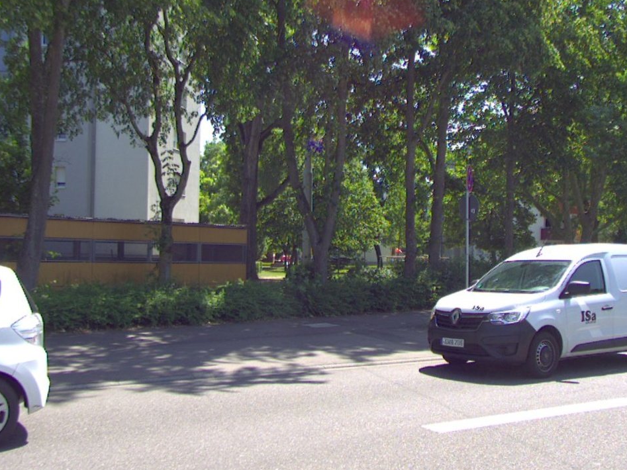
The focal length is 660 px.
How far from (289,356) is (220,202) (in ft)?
193

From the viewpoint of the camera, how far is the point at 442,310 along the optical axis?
9419 mm

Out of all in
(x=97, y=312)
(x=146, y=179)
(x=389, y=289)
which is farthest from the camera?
(x=146, y=179)

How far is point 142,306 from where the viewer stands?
498 inches

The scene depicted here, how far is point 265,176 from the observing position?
3473 centimetres

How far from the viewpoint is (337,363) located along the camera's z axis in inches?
378

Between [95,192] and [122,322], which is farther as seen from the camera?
[95,192]

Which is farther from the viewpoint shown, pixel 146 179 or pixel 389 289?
pixel 146 179

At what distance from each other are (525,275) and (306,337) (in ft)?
12.7

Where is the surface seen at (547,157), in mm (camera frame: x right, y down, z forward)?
(8308, -2638, 24010)

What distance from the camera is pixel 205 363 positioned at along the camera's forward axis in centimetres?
916

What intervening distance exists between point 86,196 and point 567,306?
32834 millimetres

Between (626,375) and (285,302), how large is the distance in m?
7.90

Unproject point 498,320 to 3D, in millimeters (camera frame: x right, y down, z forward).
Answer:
(2388, 1069, 8662)

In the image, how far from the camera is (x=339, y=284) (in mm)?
17097

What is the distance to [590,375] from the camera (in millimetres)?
8909

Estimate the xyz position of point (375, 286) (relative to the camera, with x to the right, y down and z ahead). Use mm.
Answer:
(1576, 1294, 17085)

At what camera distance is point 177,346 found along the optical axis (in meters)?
10.4

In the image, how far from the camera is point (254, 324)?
13.5 m

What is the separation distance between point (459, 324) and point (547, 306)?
1.13 meters

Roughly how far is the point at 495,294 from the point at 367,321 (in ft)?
18.9

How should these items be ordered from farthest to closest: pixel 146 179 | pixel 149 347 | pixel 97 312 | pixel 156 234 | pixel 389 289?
pixel 146 179 → pixel 389 289 → pixel 156 234 → pixel 97 312 → pixel 149 347
